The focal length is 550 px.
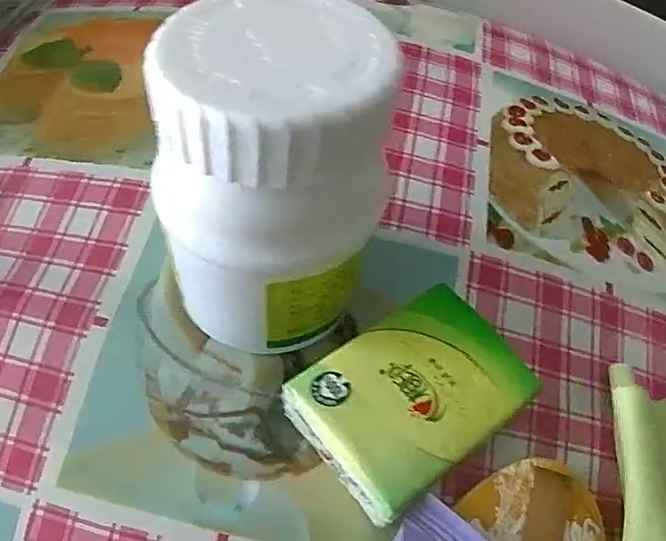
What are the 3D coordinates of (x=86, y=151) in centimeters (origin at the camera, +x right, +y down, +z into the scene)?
(-10.1, -5.5, 21.2)

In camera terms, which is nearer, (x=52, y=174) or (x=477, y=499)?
(x=477, y=499)

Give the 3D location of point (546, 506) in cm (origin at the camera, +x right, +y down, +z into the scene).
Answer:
(6.3, 6.5, 13.8)

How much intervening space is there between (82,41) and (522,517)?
29.1 cm

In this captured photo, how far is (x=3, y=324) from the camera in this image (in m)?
0.167

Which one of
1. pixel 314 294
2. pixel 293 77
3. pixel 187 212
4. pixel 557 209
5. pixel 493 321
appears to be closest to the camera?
pixel 293 77

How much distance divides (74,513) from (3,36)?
269 millimetres

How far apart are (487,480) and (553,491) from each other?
0.069ft

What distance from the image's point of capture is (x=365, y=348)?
155mm

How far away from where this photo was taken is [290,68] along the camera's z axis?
9.7 cm

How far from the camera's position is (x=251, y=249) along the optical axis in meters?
0.119

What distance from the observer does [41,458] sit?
0.477 ft

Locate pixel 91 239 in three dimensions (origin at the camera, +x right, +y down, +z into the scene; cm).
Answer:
(-8.8, -1.5, 19.0)

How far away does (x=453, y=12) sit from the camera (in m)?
0.293

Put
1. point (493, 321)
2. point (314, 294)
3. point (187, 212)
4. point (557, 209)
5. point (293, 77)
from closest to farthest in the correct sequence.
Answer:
point (293, 77), point (187, 212), point (314, 294), point (493, 321), point (557, 209)

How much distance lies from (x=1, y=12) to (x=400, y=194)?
27.1 cm

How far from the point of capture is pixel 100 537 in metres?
0.135

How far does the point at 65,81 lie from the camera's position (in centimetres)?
23.5

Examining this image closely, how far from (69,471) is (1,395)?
0.037 meters

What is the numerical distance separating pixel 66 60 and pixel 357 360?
21.7 cm

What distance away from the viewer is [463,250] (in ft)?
0.669

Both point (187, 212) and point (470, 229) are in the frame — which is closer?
point (187, 212)

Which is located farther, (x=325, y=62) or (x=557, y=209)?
(x=557, y=209)
